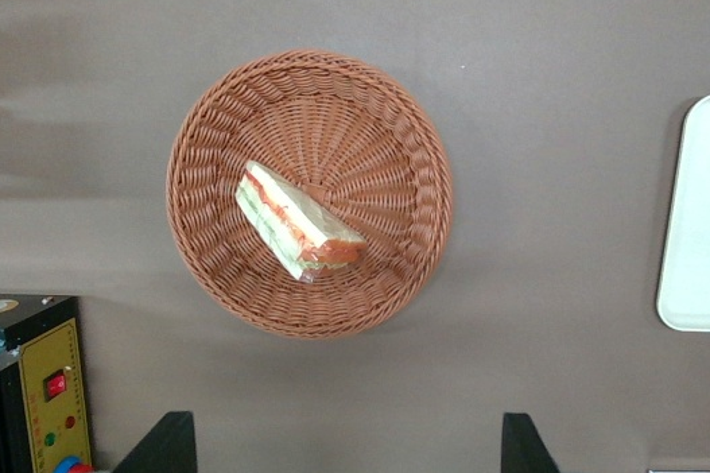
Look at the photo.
Input: whats the distance to the sandwich from the gripper fingers
(in cm) No need to be exact.
Output: 34
